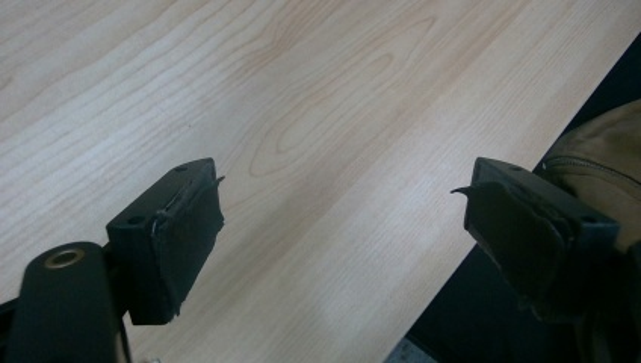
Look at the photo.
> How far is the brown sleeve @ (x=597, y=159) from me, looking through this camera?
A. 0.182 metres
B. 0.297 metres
B. 0.297 metres
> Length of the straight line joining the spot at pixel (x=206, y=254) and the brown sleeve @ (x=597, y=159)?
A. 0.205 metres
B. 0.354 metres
B. 0.354 metres
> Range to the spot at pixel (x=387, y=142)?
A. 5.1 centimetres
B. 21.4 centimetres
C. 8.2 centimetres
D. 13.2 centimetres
B. 21.4 centimetres
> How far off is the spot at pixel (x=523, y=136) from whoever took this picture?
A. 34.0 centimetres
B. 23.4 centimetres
B. 23.4 centimetres
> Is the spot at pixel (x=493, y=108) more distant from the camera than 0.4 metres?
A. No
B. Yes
A. No
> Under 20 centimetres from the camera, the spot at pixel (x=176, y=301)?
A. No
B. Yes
B. Yes
